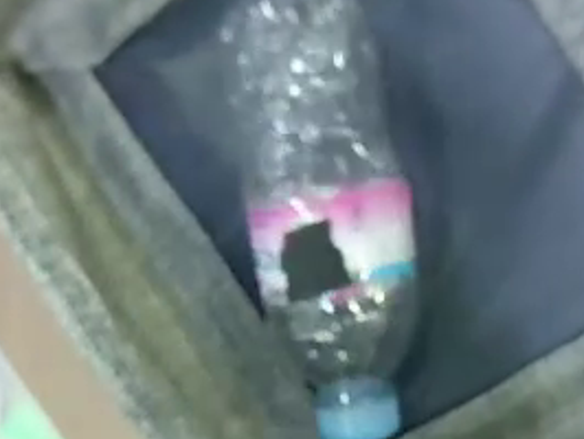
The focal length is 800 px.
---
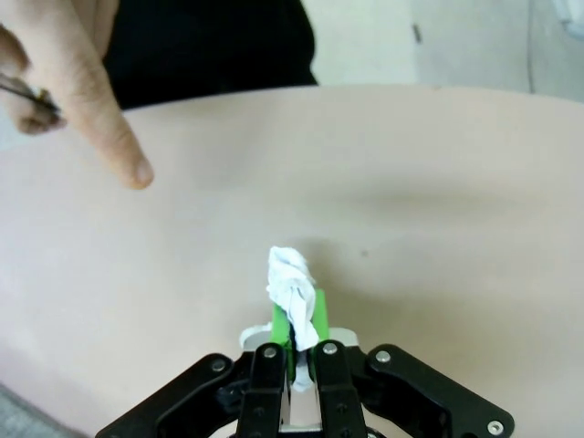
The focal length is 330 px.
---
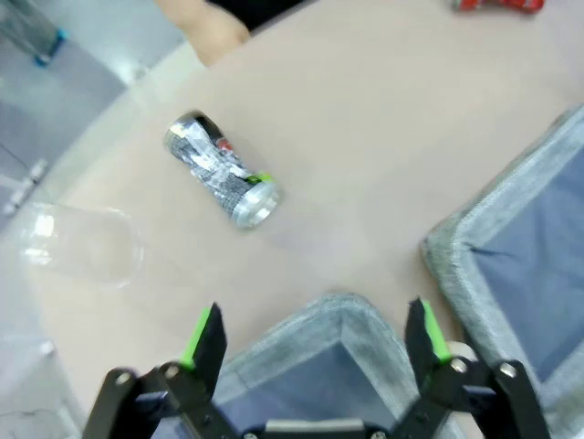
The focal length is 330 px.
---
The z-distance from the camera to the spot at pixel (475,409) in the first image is 316mm.
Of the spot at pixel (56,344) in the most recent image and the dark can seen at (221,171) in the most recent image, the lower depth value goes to the dark can seen at (221,171) in the most recent image.
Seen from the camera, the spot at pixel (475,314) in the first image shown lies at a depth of 313mm.
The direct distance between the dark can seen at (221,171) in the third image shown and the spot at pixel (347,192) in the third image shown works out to 114mm.
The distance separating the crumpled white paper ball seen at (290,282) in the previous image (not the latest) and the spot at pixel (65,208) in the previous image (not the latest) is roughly 212mm.
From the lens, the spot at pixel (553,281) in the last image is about 242mm away.
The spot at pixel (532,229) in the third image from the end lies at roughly 304mm from the camera.
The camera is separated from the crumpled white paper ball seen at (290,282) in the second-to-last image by 134mm.
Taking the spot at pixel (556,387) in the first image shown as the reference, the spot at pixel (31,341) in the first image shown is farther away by 59mm.
